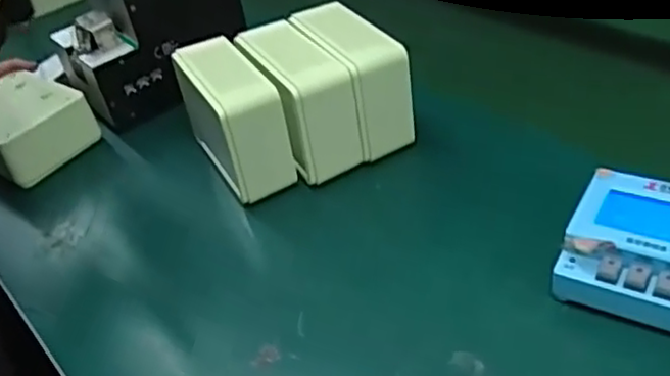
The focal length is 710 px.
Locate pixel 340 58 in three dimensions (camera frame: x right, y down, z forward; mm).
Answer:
(5, -111, 606)

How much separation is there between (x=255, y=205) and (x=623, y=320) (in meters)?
0.322

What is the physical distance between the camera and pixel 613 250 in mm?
467

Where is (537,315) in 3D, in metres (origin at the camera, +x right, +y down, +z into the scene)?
(0.140, 0.088, 0.488)

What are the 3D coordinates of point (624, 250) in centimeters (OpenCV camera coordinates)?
(18.9, 4.1, 46.0)

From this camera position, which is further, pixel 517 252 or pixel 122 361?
pixel 122 361

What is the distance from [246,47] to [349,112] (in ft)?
0.403

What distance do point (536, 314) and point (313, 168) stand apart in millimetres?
233

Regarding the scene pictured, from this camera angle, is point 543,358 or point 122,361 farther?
point 122,361

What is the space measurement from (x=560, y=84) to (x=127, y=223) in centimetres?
46.0

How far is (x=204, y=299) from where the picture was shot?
24.15 inches

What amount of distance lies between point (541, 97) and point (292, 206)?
282 mm

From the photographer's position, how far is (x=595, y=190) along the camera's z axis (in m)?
0.508

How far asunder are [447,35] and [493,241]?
1.367 ft

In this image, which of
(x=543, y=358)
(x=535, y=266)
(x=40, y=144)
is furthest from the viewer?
(x=40, y=144)

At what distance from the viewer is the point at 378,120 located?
62.6 centimetres

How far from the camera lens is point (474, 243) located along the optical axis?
0.549 meters

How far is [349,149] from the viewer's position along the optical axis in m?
0.631

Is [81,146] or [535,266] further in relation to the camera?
[81,146]

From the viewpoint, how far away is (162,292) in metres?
0.636

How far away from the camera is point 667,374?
43.7cm

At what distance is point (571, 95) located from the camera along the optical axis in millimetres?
707

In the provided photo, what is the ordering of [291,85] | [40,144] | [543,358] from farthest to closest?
[40,144] > [291,85] > [543,358]
